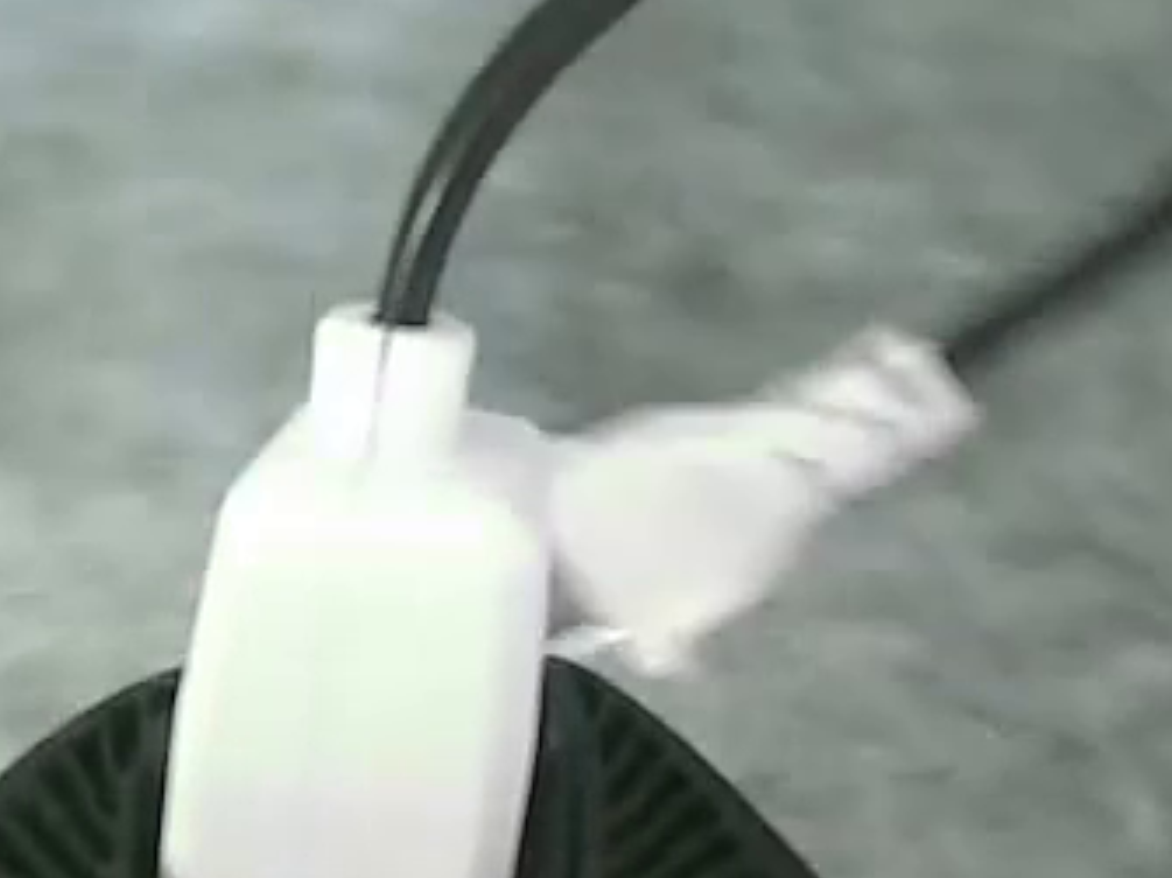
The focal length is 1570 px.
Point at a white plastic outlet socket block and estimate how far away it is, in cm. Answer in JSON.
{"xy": [351, 739], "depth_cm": 11.0}
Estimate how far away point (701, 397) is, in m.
0.161
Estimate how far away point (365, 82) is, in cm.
15.5
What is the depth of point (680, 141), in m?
0.155
